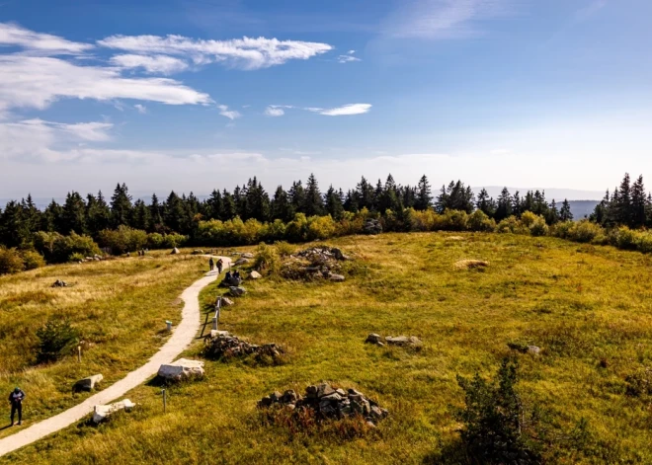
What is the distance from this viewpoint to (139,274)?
51.2 m

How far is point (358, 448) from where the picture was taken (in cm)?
1362

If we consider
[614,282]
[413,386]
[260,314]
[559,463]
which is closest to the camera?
[559,463]

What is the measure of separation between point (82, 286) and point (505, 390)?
46768 millimetres

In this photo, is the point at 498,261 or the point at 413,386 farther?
the point at 498,261

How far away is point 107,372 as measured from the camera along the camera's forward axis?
2123 centimetres

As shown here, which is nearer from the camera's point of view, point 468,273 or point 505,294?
point 505,294

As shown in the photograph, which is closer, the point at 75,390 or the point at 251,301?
the point at 75,390

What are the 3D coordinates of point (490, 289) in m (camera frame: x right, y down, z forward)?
(17.24, 6.01, 37.94)

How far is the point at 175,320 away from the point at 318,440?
2042 centimetres

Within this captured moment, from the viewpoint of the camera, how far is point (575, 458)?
13000 mm

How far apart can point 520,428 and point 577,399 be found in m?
6.70

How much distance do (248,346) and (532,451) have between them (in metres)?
16.1

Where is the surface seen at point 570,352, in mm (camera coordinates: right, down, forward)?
(15083, 7435, 22328)

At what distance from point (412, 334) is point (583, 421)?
45.4 ft

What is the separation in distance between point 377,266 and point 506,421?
34.3m

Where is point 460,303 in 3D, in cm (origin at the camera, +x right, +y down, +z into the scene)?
(1256, 663, 3372)

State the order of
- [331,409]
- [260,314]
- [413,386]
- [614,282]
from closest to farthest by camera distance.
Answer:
[331,409]
[413,386]
[260,314]
[614,282]

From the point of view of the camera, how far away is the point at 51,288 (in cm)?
4194

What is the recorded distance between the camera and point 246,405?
1686 cm

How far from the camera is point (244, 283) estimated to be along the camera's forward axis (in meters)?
40.6

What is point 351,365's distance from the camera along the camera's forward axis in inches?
823

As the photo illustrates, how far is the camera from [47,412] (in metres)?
17.3
